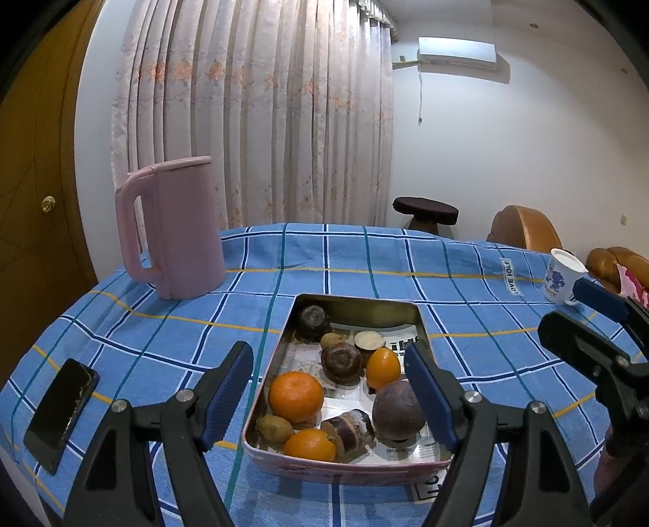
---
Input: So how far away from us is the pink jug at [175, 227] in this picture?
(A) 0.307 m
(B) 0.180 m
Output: A
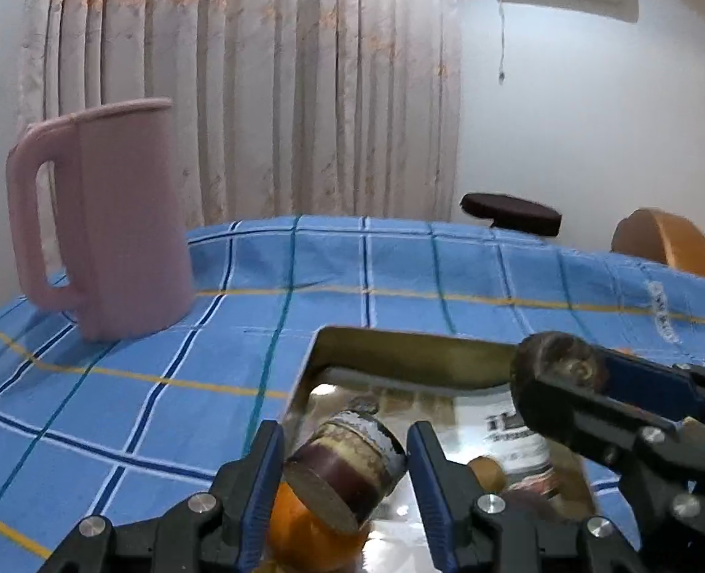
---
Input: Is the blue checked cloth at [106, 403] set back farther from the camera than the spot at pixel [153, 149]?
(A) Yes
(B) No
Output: B
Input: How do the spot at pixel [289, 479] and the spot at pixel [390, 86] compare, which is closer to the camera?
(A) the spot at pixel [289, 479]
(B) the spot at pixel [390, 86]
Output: A
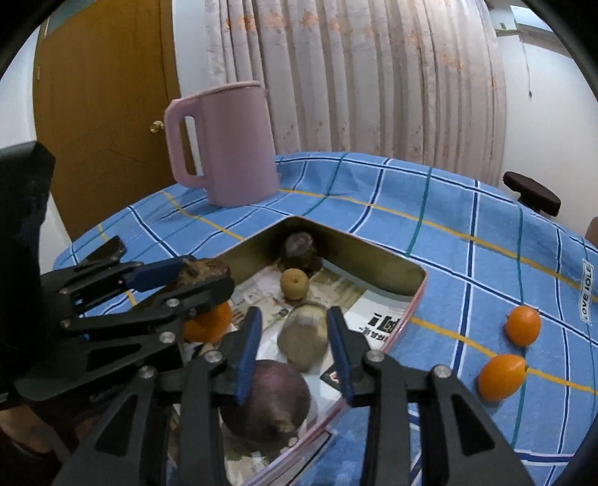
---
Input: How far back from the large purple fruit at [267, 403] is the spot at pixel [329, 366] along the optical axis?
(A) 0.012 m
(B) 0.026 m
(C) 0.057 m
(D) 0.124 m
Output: C
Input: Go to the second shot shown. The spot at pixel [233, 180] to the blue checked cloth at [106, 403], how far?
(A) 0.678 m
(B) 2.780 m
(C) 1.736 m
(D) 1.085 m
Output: D
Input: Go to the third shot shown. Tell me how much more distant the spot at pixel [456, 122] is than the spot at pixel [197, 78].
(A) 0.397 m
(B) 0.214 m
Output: A
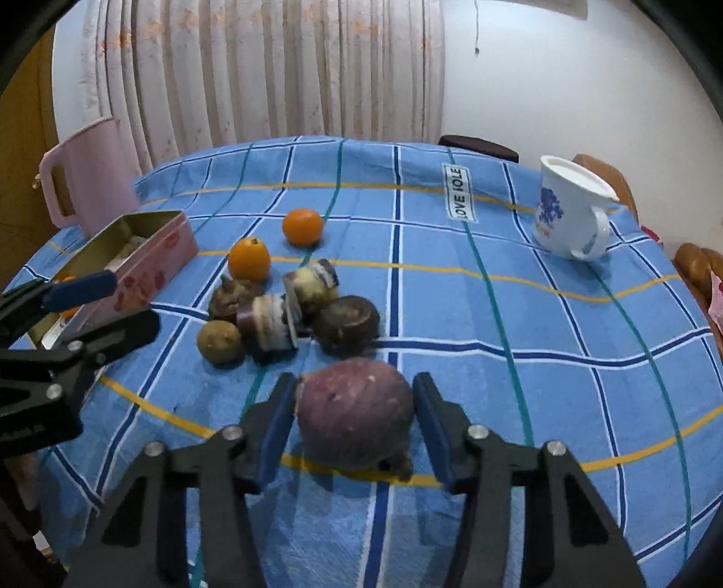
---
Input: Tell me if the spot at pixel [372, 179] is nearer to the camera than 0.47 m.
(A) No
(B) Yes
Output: B
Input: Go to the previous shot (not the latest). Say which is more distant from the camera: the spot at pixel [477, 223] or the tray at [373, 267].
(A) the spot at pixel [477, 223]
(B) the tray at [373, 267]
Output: A
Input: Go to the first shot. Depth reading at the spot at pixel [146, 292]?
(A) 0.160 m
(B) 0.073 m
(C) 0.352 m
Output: C
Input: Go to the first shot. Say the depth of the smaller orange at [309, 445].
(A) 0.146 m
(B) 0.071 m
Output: A
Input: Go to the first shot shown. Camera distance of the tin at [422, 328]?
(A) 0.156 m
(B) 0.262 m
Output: B
